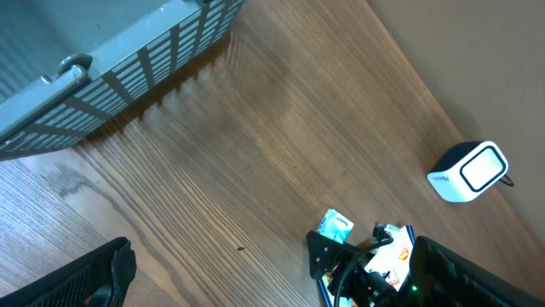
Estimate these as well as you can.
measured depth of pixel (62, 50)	40.9 cm
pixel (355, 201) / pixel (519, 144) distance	36.9 cm
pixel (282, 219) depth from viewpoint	49.9 cm
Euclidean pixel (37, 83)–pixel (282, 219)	39.1 cm
